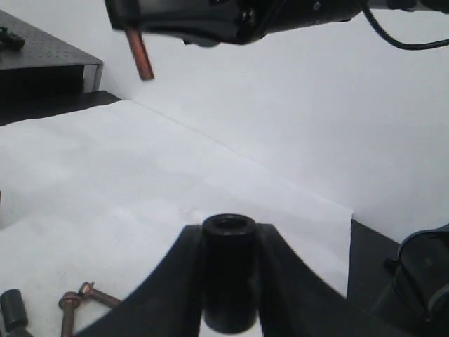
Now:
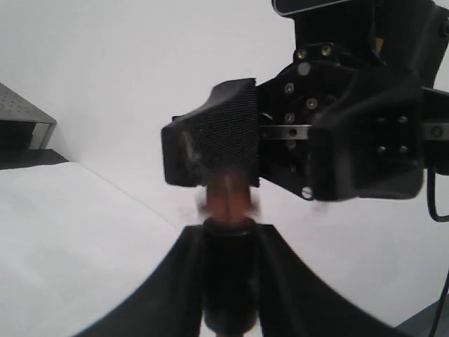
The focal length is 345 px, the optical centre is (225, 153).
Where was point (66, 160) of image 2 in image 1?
[120, 99]
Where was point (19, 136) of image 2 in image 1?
[72, 81]
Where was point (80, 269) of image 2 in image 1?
[149, 197]
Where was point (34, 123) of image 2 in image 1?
[82, 66]
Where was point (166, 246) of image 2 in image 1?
[226, 170]
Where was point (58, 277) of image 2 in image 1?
[130, 205]
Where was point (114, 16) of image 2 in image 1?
out of view
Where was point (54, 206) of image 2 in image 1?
[115, 143]
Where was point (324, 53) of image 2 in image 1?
moved
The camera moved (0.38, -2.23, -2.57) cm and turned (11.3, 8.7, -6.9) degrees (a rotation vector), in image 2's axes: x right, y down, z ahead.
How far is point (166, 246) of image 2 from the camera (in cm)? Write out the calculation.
In image 1: (226, 170)
Lens distortion: small
Corrected for the turn = (226, 170) rotated by (-11.3, -8.7, 6.9) degrees = (166, 237)
Parallax in y = 237 - 246 = -9 px, too small to triangulate
Depth by eye ≈ 71.5 cm
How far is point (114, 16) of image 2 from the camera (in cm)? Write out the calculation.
In image 1: out of view, so can't triangulate
Depth by eye ≈ 81.6 cm
